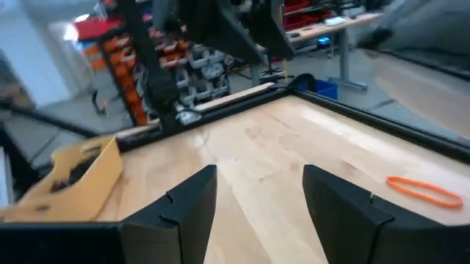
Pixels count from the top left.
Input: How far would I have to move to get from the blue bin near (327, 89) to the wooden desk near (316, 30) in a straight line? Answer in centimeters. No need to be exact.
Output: That's roughly 62 centimetres.
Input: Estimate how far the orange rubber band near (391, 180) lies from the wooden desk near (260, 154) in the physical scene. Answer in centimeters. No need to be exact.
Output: They're about 22 centimetres apart.
